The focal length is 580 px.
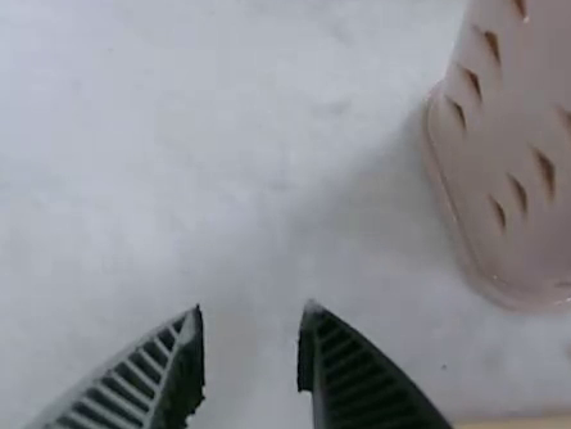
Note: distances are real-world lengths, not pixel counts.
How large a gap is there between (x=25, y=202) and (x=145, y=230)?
1.65 inches

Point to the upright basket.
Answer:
(557, 123)

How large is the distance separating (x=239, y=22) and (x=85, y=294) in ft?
0.342

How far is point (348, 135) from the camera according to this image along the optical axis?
0.190m

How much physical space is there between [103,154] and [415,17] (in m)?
0.112

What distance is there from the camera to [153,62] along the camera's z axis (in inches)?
7.69

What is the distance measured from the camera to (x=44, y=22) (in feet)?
0.655

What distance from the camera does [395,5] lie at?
0.198 meters

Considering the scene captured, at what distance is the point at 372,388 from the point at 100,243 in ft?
0.370

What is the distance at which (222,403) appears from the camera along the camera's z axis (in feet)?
0.563

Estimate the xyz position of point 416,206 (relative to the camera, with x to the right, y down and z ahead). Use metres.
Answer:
(0.040, -0.003, 0.186)

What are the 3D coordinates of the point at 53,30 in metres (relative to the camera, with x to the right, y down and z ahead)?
(-0.082, -0.065, 0.199)

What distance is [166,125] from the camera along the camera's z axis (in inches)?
7.50

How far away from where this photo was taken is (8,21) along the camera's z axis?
20.0 cm

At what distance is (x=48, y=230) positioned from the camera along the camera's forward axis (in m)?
0.183
